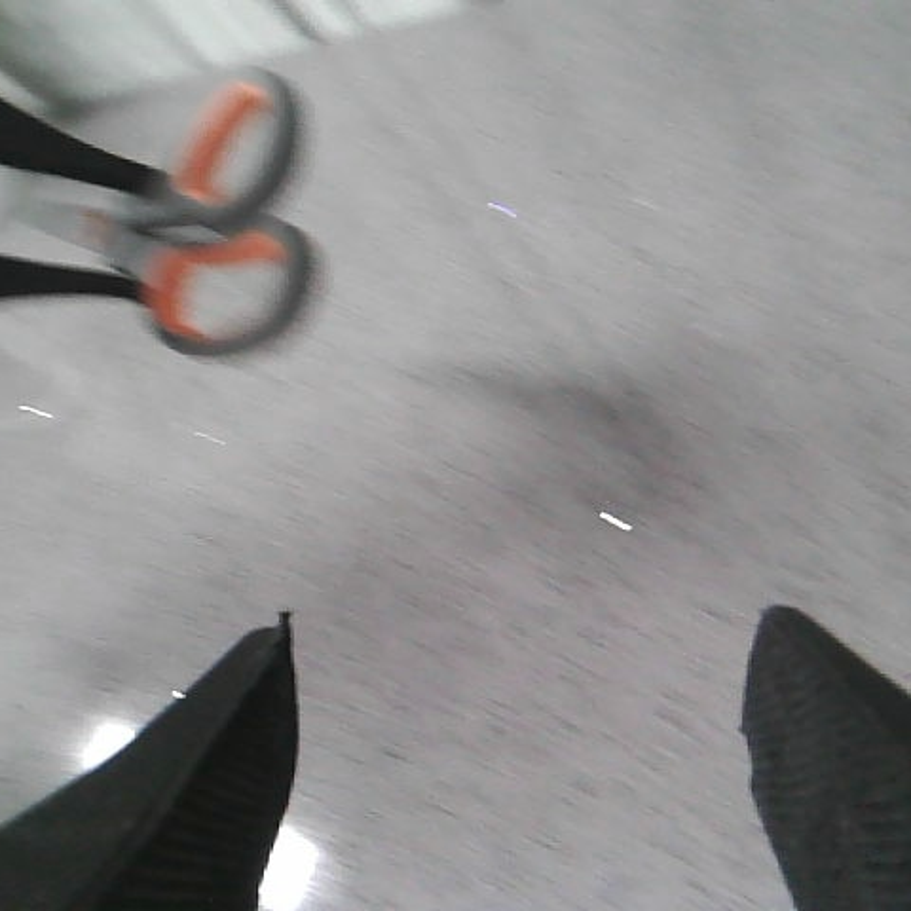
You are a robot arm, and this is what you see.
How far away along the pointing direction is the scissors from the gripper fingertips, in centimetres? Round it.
17
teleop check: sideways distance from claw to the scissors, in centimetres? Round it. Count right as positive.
-9
